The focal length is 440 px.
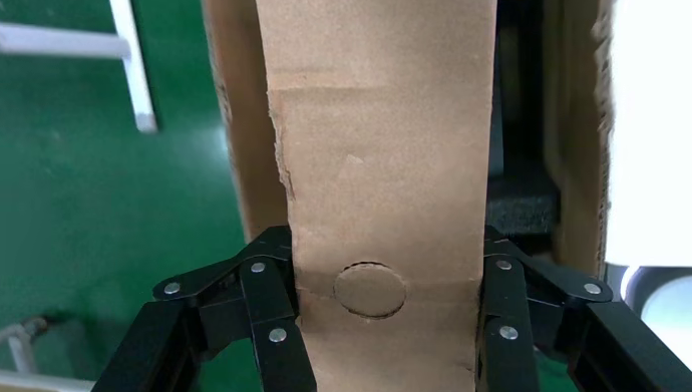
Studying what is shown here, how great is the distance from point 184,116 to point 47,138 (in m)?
0.587

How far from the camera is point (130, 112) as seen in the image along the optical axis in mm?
1384

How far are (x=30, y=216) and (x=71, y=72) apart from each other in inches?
25.18

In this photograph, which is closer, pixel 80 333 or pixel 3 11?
pixel 3 11

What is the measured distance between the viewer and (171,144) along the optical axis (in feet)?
4.516

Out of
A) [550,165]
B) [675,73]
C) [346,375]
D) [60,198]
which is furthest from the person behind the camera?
[60,198]

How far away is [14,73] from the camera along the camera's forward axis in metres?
1.477

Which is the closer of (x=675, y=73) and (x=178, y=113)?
(x=675, y=73)

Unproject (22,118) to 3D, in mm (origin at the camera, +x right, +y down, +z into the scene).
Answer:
(-1134, -271, 1528)

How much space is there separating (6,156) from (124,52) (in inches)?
28.93

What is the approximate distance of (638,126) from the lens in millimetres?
418

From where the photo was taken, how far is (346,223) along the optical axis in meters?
0.120

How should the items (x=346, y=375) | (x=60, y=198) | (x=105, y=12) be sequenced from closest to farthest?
1. (x=346, y=375)
2. (x=105, y=12)
3. (x=60, y=198)

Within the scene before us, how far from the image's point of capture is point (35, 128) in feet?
5.004

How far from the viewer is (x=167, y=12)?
1.230 m

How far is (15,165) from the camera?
1612mm

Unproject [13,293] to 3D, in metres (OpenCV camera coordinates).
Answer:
(-1.424, 0.418, 1.858)

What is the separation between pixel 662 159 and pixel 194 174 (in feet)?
4.116

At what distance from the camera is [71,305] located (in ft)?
5.849

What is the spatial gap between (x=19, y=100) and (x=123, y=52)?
528mm

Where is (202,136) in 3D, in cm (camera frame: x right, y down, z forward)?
(-43.8, -18.0, 133.5)

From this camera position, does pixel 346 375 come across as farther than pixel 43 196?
No

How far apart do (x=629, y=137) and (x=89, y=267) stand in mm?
1813
